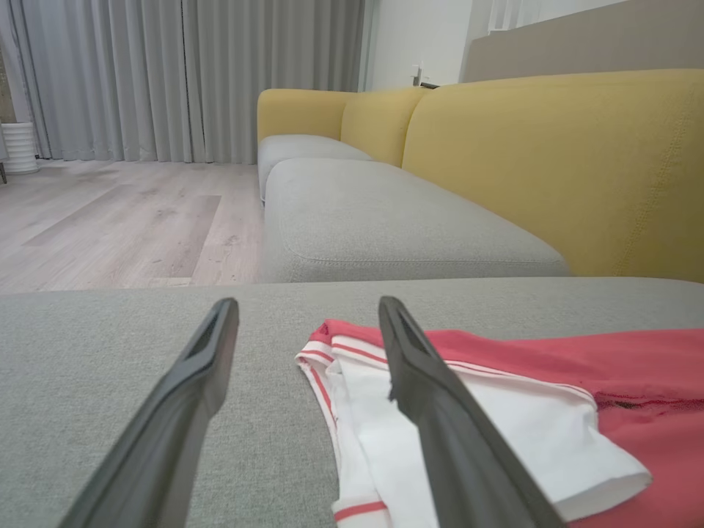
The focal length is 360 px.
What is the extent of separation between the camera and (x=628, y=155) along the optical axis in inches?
26.84

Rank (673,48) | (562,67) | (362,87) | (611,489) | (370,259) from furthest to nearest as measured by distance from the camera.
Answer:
(362,87) > (562,67) > (673,48) > (370,259) > (611,489)

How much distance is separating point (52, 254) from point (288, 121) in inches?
72.62

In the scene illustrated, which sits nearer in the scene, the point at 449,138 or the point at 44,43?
the point at 449,138

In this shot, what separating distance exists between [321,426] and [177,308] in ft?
0.657

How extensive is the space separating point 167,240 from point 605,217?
4.777 feet

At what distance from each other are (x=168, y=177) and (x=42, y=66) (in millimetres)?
1597

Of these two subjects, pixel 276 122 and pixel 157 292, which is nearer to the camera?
pixel 157 292

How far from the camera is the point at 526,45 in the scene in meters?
1.365

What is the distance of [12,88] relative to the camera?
2472 millimetres

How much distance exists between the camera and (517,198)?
934 mm

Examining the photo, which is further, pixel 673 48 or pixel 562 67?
pixel 562 67

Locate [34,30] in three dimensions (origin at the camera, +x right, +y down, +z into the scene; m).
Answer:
(-2.613, -1.955, 2.602)

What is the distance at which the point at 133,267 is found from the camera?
1.187 metres

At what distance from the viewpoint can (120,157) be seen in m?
3.139

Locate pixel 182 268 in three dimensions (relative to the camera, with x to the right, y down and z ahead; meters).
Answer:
(-0.607, 0.015, 1.216)

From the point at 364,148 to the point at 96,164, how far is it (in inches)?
96.61

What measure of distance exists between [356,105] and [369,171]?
4.310ft

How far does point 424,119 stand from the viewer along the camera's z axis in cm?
144.9

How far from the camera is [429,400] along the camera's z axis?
0.254ft

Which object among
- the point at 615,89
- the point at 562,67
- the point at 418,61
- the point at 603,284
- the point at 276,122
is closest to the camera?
the point at 603,284

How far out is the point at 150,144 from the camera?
316.7cm

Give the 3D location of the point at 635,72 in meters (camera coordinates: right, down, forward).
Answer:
(0.547, -0.370, 0.747)
